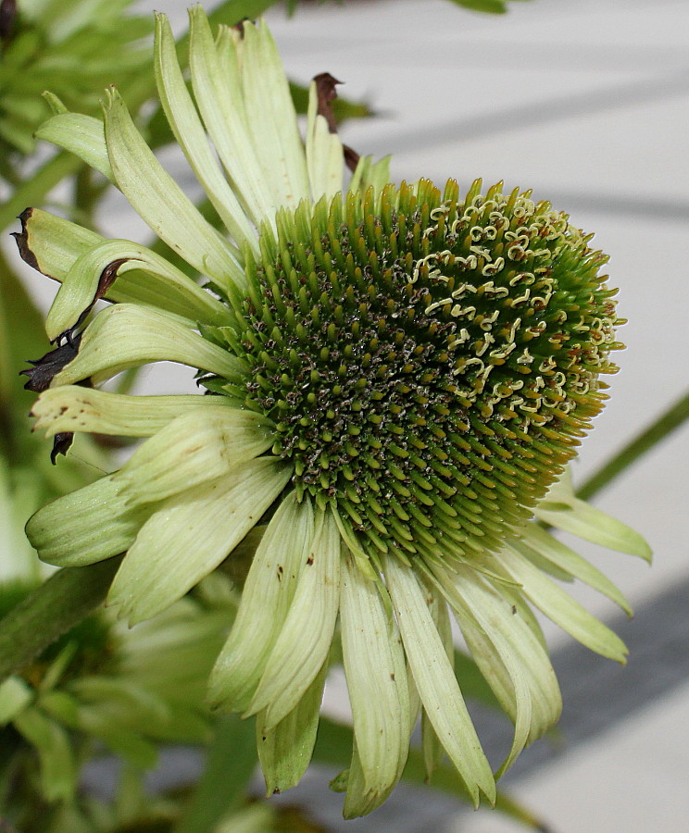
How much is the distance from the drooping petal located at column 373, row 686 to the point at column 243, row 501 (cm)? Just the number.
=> 2.3
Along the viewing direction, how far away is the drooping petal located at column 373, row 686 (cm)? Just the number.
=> 14.0
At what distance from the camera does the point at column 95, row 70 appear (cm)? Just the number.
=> 19.3
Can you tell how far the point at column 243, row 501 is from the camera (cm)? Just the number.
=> 14.2
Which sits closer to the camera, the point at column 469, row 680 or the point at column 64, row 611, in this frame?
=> point at column 64, row 611
